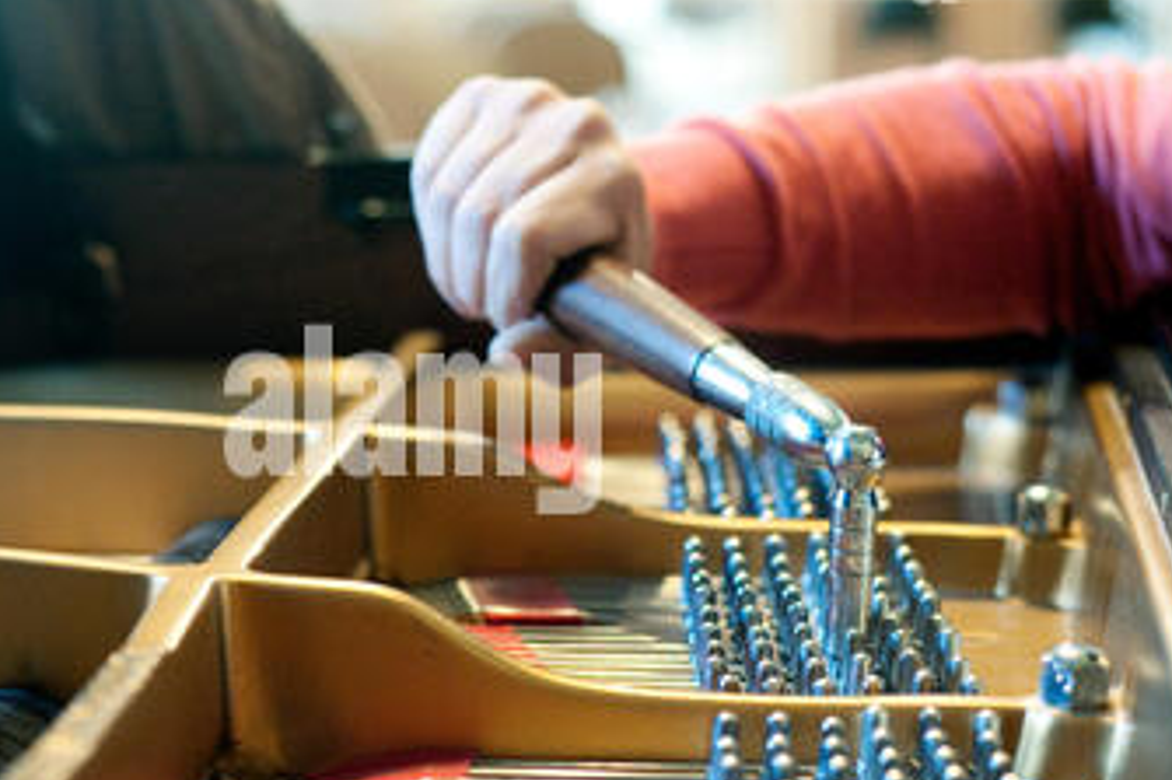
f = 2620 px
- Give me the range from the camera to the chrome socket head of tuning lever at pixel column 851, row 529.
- approx. 0.849 m
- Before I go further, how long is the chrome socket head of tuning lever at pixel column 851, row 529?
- approx. 0.075 m
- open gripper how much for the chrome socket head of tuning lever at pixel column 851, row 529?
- approx. 0.015 m
